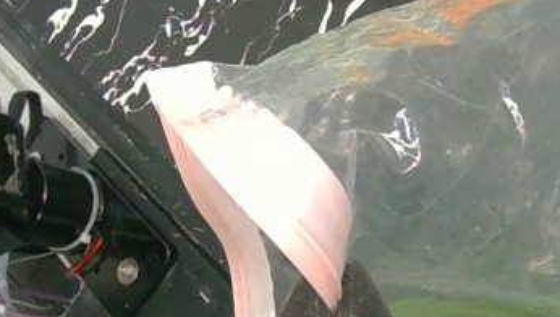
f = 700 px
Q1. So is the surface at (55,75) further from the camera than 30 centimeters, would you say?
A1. Yes

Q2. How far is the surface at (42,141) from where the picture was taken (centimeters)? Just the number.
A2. 61.5

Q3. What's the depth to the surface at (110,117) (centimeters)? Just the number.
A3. 58.1

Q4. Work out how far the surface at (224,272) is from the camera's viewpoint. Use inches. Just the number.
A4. 19.3

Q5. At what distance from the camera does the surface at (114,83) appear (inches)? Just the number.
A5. 23.1

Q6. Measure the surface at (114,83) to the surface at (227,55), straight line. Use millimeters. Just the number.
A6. 113

